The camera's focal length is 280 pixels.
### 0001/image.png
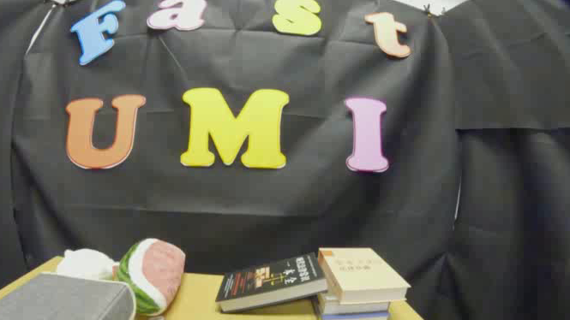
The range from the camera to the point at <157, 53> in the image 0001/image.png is 90 centimeters.
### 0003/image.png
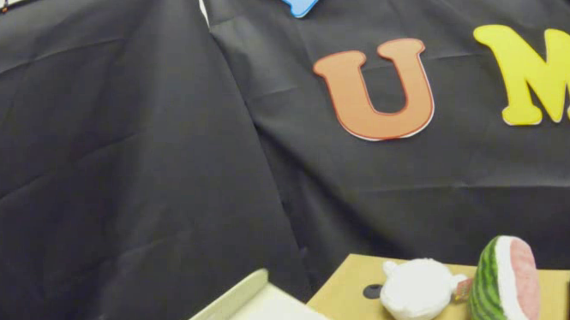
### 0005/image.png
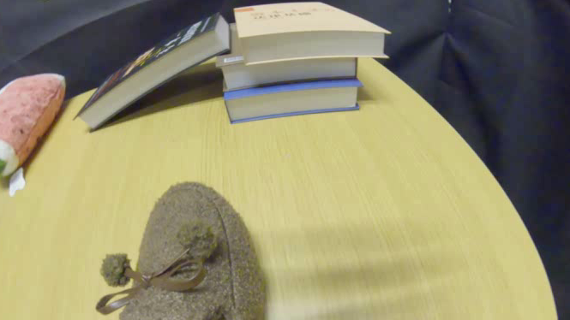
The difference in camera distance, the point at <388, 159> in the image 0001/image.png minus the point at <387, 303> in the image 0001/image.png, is 49 centimeters.
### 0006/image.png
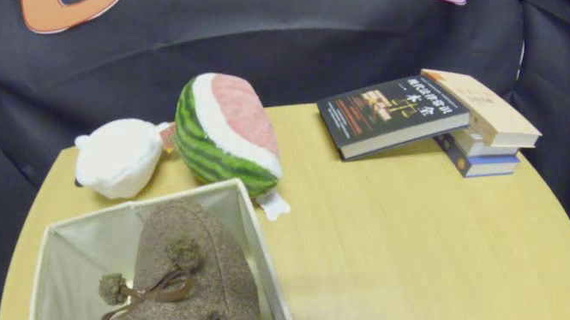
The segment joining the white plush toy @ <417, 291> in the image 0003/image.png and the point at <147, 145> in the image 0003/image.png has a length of 82 centimeters.
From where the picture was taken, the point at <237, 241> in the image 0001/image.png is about 88 centimeters away.
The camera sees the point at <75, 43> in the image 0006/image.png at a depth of 46 centimeters.
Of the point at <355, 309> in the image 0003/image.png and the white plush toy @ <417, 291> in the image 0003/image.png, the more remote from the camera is the point at <355, 309> in the image 0003/image.png.
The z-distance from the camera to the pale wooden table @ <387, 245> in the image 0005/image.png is 20 centimeters.
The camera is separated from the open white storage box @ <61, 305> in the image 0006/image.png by 15 centimeters.
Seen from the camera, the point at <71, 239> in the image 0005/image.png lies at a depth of 21 centimeters.
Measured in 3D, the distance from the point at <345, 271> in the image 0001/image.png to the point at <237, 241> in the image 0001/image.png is 43 centimeters.
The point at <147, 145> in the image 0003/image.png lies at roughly 75 centimeters from the camera.
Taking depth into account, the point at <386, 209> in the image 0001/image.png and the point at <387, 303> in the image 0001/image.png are 52 centimeters apart.
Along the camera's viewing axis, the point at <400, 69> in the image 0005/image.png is 76 centimeters out.
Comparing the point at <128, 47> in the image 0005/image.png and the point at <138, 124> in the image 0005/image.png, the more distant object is the point at <128, 47> in the image 0005/image.png.
